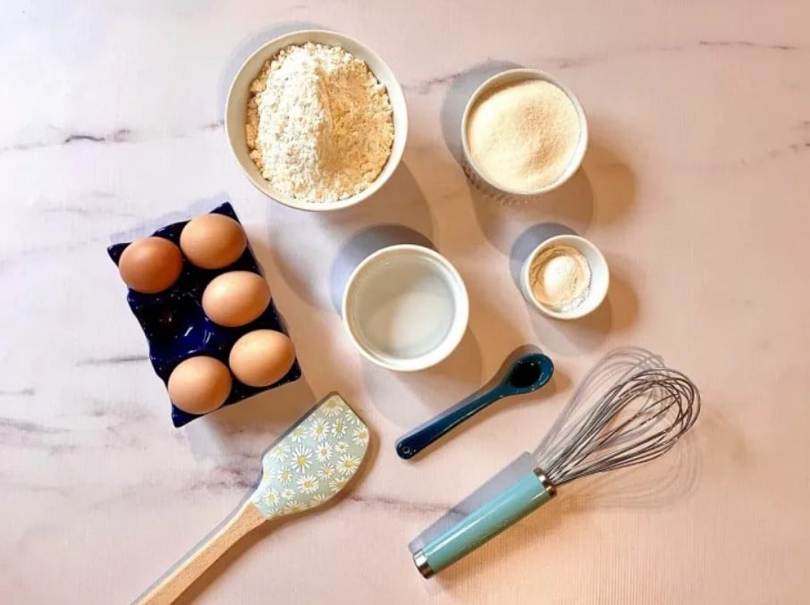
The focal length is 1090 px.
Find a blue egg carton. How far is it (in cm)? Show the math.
Pixel: (191, 323)
Edge pixels: (154, 232), (240, 400)
Apparent size = sqrt((240 - 154)**2 + (400 - 232)**2) = 189 px
Physical size ~ 15.0 cm
Distance from the camera = focal length * physical size / apparent size = 1090 * 15.0 / 189 = 86.5 cm
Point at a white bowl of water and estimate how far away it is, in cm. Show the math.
Pixel: (405, 307)
Edge pixels: (377, 250), (434, 365)
Apparent size = sqrt((434 - 377)**2 + (365 - 250)**2) = 128 px
Physical size ~ 10.5 cm
Distance from the camera = focal length * physical size / apparent size = 1090 * 10.5 / 128 = 89.4 cm
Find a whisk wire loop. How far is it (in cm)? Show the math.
Pixel: (619, 416)
Edge pixels: (540, 466), (685, 375)
Apparent size = sqrt((685 - 540)**2 + (466 - 375)**2) = 171 px
Physical size ~ 14.7 cm
Distance from the camera = focal length * physical size / apparent size = 1090 * 14.7 / 171 = 93.7 cm
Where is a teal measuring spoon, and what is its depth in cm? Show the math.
Pixel: (507, 386)
Edge pixels: (398, 452), (550, 359)
Apparent size = sqrt((550 - 398)**2 + (452 - 359)**2) = 178 px
Physical size ~ 14.9 cm
Distance from the camera = focal length * physical size / apparent size = 1090 * 14.9 / 178 = 91.2 cm
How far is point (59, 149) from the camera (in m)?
0.92
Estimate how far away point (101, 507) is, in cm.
92.0
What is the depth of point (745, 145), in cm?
95.0
